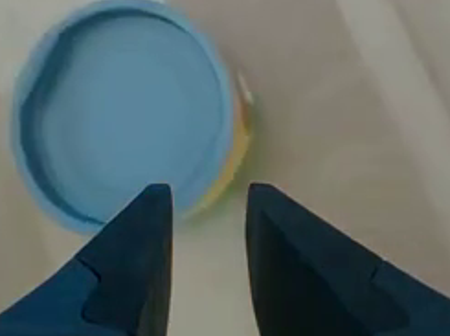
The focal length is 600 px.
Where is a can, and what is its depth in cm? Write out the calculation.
Location: (123, 109)
Edges: (43, 37), (206, 208)
Span in the image = sqrt((206 - 43)^2 + (208 - 37)^2) = 236 px
Real span ≈ 6.6 cm
Distance from the camera = focal length * real span / span in the image = 600 * 6.6 / 236 = 16.8 cm
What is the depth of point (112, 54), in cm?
16.5
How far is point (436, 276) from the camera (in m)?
0.155
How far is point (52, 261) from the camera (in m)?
0.196
